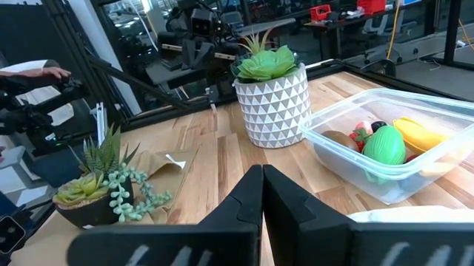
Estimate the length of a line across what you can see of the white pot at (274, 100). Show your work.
Physical span ≈ 11.9 cm
Edge pixels: (244, 117), (309, 101)
Apparent span = √((309 − 244)² + (117 − 101)²) = 67 px
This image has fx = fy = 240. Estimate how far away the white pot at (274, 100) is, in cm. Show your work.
Distance from the camera = focal length × physical span / apparent span = 240 × 11.9 / 67 = 42.6 cm
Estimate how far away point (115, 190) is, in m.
0.333
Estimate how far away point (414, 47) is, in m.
3.159
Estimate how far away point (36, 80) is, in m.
0.737
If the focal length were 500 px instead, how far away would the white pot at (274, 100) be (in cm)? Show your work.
Distance from the camera = focal length × physical span / apparent span = 500 × 11.9 / 67 = 88.8 cm
